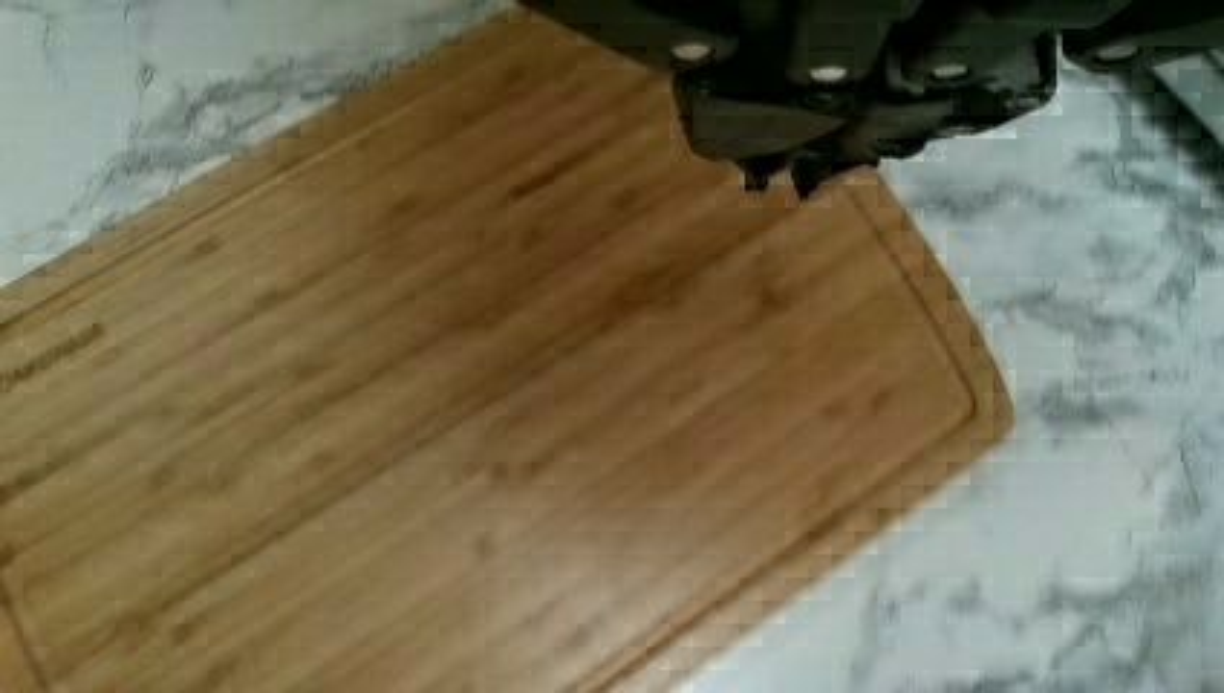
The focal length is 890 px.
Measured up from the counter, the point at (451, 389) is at 1.5 cm.
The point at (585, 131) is 1.7 cm above the counter.
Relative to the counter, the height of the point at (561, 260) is 1.6 cm.
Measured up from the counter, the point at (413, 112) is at 1.7 cm.
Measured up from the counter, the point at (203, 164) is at 0.0 cm.
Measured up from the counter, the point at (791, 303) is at 1.6 cm.
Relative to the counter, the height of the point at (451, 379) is 1.6 cm.
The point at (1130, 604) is 0.0 cm above the counter.
